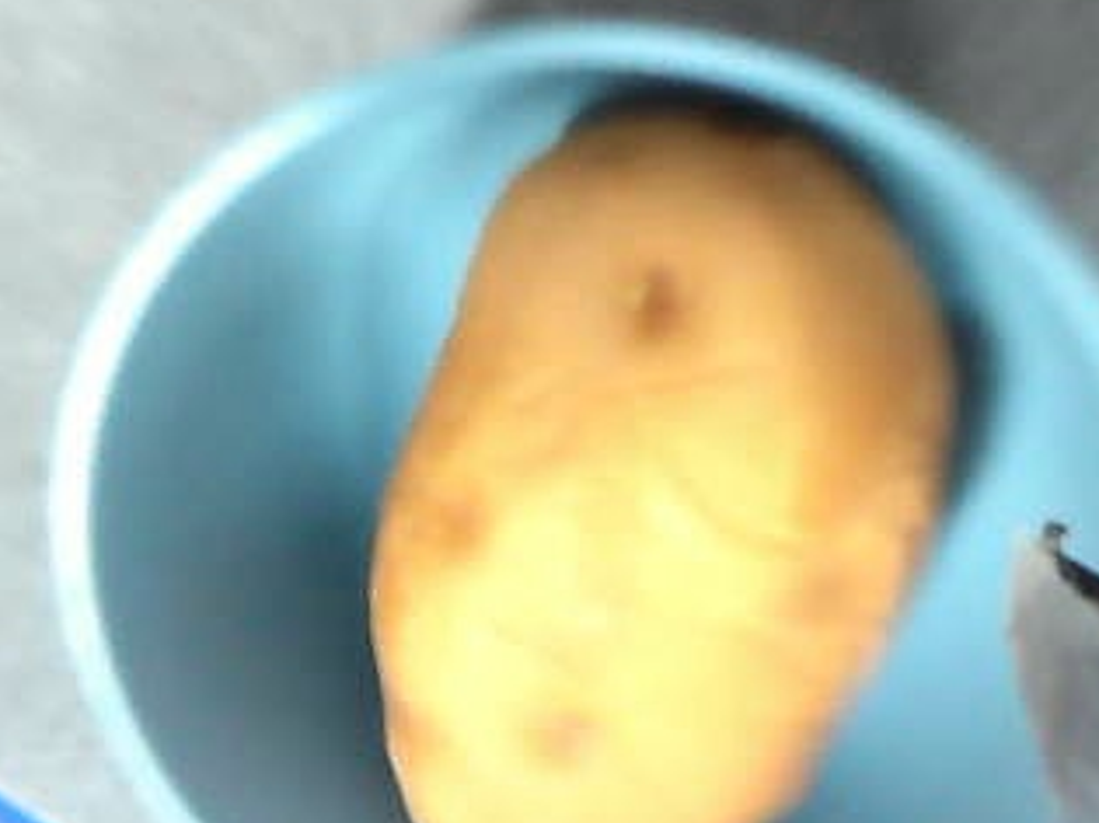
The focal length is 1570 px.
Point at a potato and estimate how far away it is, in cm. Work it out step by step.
Position in the image: (664, 500)
Edges: (416, 422), (899, 604)
Size in pixels = √((899 - 416)² + (604 - 422)²) = 516 px
True size ≈ 5.6 cm
Distance = focal length × true size / size in pixels = 1570 × 5.6 / 516 = 17.0 cm
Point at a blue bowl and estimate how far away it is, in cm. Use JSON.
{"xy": [263, 336], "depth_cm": 18.9}
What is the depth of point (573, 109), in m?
0.18
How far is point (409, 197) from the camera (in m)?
0.20
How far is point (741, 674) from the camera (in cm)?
16.5
